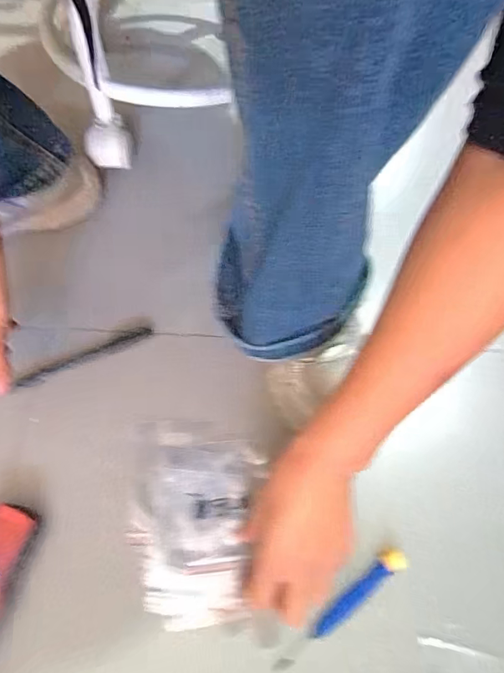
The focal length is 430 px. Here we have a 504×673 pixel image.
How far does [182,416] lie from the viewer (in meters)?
0.408

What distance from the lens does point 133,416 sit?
408mm

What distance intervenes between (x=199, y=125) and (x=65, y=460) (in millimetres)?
419

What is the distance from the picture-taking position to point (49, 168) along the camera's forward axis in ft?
1.352

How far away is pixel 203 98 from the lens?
1.474ft

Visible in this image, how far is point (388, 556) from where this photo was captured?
13.68 inches

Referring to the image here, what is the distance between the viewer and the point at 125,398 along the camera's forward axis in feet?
1.365

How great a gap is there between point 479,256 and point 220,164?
0.400m

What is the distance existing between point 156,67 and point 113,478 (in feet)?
1.964

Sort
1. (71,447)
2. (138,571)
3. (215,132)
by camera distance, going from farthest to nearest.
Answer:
(215,132), (71,447), (138,571)

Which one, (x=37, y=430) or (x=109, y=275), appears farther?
(x=109, y=275)

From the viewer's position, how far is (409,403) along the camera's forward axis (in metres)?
0.250

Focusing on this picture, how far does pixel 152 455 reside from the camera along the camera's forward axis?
1.279 ft

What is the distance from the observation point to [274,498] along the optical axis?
0.985 feet

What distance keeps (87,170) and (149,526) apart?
37.3 centimetres

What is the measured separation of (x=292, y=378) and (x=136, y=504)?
0.561 ft

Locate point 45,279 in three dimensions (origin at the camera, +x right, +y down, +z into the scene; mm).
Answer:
(-214, -58, 447)

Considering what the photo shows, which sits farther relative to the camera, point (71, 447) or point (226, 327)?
point (71, 447)

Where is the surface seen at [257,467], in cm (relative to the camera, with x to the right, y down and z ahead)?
(0.5, 11.3, 37.3)

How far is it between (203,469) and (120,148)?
1.220ft

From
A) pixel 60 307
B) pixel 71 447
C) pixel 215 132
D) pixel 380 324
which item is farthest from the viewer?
pixel 215 132

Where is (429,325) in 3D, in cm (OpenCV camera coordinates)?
(9.4, -0.6, 23.0)

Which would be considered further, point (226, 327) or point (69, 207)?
point (69, 207)
